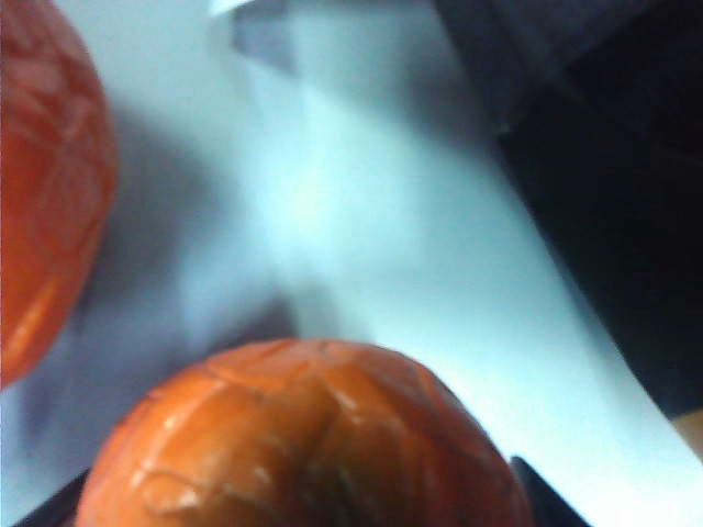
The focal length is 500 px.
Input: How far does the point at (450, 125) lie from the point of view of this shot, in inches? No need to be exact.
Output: Around 5 inches.
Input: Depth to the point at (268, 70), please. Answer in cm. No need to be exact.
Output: Approximately 12 centimetres.
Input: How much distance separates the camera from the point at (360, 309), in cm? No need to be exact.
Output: Somewhere near 13 centimetres.
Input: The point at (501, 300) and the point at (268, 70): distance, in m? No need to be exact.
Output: Somewhere around 0.09 metres.
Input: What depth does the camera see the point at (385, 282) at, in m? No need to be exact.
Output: Close to 0.13 metres.
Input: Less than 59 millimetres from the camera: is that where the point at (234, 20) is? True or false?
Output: false
